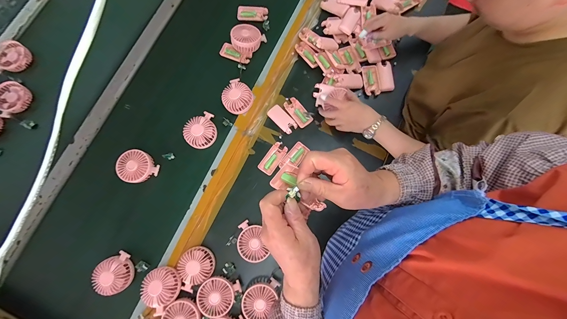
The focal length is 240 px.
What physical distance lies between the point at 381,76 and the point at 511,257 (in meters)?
0.671

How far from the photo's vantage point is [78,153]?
0.703m

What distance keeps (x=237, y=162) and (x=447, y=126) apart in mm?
532

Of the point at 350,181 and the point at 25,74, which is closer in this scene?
the point at 350,181

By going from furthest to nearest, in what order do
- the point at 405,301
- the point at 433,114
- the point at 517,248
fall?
the point at 433,114, the point at 405,301, the point at 517,248

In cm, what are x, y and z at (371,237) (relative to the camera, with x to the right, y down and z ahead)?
(11.4, 10.1, 31.2)

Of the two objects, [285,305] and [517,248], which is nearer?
[517,248]

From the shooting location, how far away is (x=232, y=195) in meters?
0.676

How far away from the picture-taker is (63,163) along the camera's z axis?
2.316 feet

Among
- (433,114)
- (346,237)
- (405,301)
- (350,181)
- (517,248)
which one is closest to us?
(517,248)

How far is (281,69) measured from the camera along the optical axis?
75.2 centimetres

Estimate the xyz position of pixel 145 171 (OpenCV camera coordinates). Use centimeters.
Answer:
(-38.1, 3.2, 66.5)

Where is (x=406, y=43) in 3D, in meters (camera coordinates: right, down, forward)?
(0.383, -0.362, 0.751)

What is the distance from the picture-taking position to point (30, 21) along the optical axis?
2.622 ft

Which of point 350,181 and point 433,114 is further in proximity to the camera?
point 433,114

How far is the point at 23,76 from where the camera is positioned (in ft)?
2.536

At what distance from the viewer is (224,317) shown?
58.6cm

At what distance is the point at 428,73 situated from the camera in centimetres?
65.3

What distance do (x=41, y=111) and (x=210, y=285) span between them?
0.781 metres

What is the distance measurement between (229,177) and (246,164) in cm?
5.9

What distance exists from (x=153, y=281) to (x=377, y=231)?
1.809 feet

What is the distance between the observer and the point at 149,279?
585 millimetres

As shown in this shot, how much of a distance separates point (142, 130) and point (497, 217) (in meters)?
0.848
